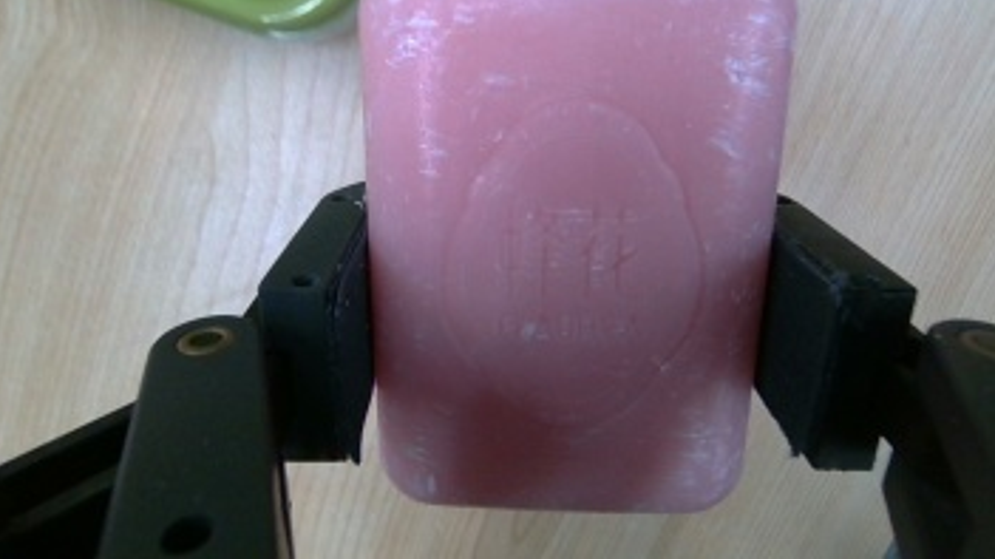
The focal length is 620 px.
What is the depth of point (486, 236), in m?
0.067
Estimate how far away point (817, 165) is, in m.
0.183
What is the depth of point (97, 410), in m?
0.197
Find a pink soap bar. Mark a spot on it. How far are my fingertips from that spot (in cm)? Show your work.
Where the fingertips would meet: pixel (545, 229), depth ≈ 11.2 cm
Pink soap bar: pixel (579, 63), depth ≈ 6.3 cm
Ahead = object depth - fingertip depth = 6.3 - 11.2 = -4.9 cm
Right of the fingertips ≈ -0.1 cm
Down from the fingertips ≈ -1.8 cm
Total distance = sqrt(ahead^2 + right^2 + down^2) = sqrt((-4.9)^2 + (-0.1)^2 + (-1.8)^2) = 5.2 cm
